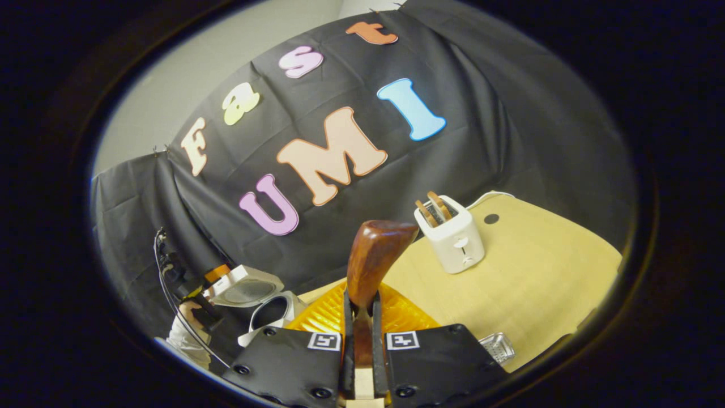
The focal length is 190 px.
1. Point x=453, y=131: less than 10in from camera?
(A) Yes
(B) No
B
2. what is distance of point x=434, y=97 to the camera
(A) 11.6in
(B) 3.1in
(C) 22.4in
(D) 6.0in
C
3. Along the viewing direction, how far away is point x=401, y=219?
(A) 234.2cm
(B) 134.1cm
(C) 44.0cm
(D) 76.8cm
D
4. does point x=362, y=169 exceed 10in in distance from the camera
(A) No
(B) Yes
B
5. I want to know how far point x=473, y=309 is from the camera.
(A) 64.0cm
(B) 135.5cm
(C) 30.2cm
C
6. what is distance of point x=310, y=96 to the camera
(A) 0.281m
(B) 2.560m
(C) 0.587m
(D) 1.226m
C
